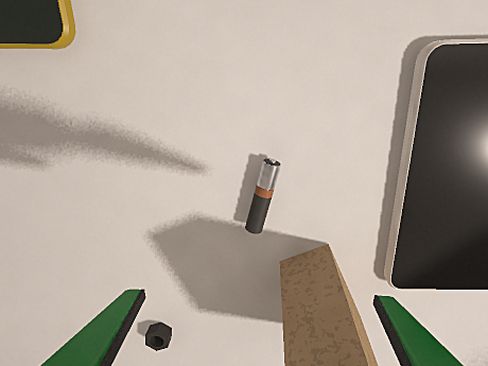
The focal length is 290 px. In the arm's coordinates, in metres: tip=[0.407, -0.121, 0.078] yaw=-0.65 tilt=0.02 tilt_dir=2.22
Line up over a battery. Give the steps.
Battery: pixel (262, 195)
Where the gripper would land: (263, 208)
Offset right in the image: about -0.001 m
Offset up in the image: about 0.008 m
Image right, in the arm's axes = (cos(yaw), sin(yaw)) = (cos(-0.65), sin(-0.65)) = (0.796, -0.605)
Image up, in the arm's axes = (-sin(yaw), cos(yaw)) = (0.605, 0.796)
Move = offset right * image right + offset up * image up = -0.001 * (0.796, -0.605) + 0.008 * (0.605, 0.796) = (0.004, 0.007) m
Target = tip + move = (0.407, -0.121) + (0.004, 0.007) = (0.411, -0.114) m
Length of the move = sqrt(0.004^2 + 0.007^2) = 0.008 m
Lined up before the move (within 0.02 m)? 0.008 < 0.02, so yes
